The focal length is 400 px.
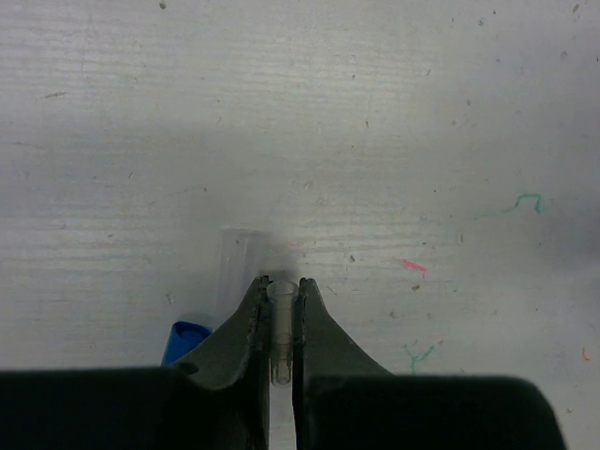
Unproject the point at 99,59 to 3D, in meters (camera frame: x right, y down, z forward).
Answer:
(-0.066, -0.054, 0.133)

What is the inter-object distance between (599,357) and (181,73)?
24.1 cm

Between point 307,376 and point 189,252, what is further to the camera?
point 189,252

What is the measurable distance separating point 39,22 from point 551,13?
18.9 cm

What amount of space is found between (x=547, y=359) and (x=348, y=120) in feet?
0.520

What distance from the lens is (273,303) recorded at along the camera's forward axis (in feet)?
0.414

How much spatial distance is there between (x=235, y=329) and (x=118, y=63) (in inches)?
3.85

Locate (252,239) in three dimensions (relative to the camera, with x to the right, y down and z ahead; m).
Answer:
(-0.018, 0.006, 0.155)

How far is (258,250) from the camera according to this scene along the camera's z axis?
0.157 m

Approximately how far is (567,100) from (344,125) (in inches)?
4.00

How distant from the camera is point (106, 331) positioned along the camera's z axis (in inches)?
6.00

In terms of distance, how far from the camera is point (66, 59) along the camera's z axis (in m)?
0.131

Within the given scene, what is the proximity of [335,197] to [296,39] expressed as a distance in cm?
5.9

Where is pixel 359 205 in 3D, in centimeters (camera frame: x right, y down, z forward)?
(2.4, -0.8, 16.0)

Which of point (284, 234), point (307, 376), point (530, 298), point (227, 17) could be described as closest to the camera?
point (307, 376)

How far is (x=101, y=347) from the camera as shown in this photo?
0.153 meters

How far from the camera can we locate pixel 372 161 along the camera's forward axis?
157mm

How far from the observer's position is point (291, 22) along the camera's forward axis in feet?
0.462

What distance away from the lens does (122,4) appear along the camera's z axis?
13.0cm

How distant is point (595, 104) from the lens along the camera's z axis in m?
0.171

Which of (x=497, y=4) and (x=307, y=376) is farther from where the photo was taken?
(x=497, y=4)

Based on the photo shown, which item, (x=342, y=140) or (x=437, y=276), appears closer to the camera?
(x=342, y=140)

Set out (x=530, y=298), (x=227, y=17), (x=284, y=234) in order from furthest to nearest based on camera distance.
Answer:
(x=530, y=298), (x=284, y=234), (x=227, y=17)
